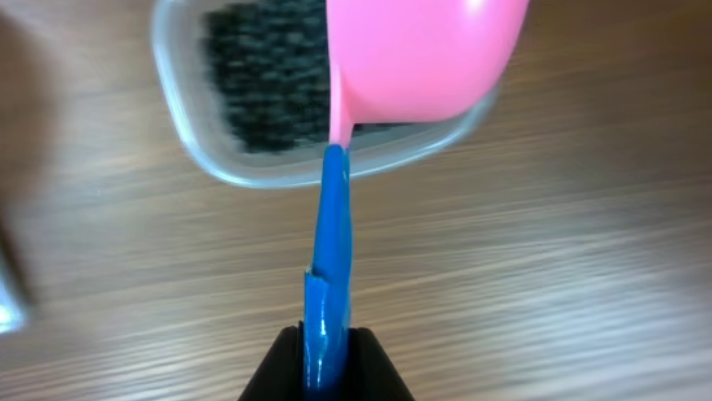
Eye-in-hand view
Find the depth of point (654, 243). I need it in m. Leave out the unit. 0.318
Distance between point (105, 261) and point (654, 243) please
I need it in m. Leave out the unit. 0.398
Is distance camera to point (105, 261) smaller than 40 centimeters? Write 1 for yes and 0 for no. 1
